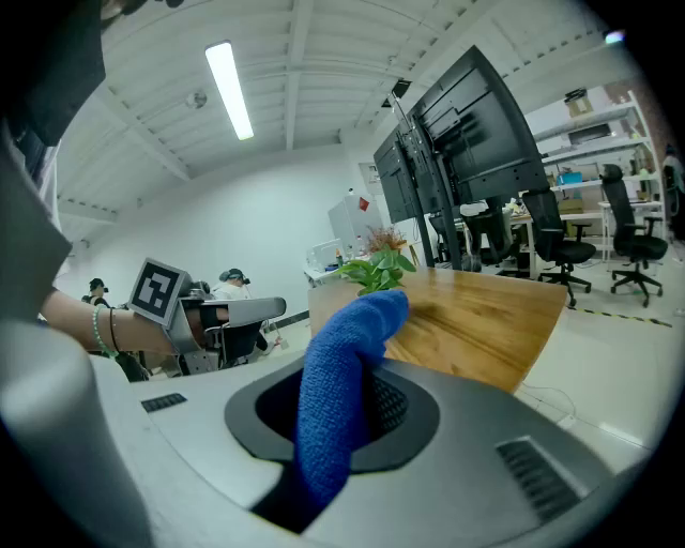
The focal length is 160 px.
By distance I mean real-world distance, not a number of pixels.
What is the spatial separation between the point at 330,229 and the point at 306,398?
2.482 m

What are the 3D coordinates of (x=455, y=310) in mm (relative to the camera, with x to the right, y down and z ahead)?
(281, 93, 342)

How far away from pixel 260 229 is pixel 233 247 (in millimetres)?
479

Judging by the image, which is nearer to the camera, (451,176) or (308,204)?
(451,176)

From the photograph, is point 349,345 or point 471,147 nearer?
point 349,345

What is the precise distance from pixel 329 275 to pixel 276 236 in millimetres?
1374

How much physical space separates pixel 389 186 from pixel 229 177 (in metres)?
2.389

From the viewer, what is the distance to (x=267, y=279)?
223.9 cm

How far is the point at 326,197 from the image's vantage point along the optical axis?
2.389 m

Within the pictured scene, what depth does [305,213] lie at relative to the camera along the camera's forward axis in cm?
232.9

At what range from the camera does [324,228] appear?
2.411 m

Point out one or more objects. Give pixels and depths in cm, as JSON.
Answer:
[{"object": "blue cloth", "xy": [340, 398], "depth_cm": 6.4}]

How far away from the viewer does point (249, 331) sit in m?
0.216

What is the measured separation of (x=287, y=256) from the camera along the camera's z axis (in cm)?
229.8

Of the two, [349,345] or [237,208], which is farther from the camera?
[237,208]

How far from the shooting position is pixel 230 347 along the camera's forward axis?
0.202 meters

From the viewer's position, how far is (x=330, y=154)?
236.7 cm

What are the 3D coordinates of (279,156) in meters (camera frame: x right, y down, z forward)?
(-0.977, -1.870, 2.178)
